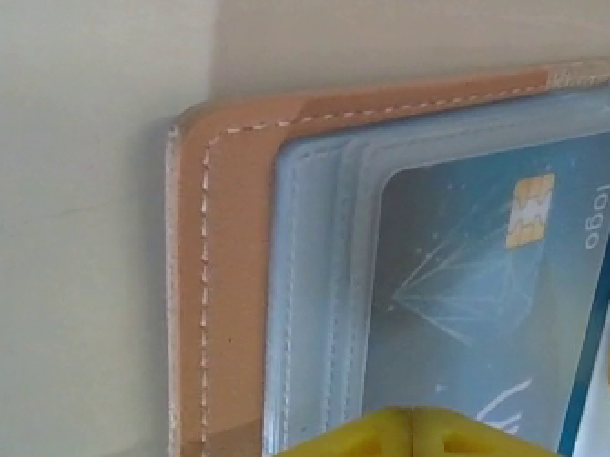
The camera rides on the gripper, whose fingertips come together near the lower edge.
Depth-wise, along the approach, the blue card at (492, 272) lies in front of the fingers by 2.1 centimeters.
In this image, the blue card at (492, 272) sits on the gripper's right.
